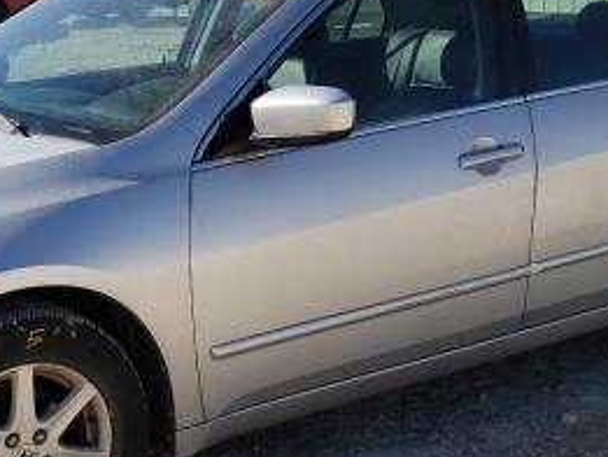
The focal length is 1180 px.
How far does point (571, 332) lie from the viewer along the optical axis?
4.12 m

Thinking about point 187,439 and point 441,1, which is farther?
point 441,1

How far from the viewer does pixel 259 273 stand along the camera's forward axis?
10.3ft

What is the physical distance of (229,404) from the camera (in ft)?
10.6

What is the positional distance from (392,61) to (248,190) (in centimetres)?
78

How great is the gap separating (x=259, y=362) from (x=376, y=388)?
518 millimetres

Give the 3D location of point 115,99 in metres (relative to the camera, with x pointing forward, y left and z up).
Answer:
(3.37, 0.54, 0.37)

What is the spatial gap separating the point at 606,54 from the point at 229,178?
1648mm

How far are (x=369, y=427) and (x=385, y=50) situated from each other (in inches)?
48.3

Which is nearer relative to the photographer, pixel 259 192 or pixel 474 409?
pixel 259 192

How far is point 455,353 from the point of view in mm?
3754

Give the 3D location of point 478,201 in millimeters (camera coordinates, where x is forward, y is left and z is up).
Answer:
(3612, -514, 80)

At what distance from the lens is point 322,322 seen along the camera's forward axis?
333 centimetres

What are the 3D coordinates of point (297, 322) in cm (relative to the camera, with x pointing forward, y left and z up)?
(328, 2, -26)

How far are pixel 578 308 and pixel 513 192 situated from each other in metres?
0.61

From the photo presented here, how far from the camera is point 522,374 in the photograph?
4.46 m

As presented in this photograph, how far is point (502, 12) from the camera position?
12.7 ft

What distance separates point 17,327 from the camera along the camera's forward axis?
276cm

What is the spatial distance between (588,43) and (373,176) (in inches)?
45.7

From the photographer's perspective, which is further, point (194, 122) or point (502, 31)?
point (502, 31)

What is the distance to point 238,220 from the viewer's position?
3.10 metres
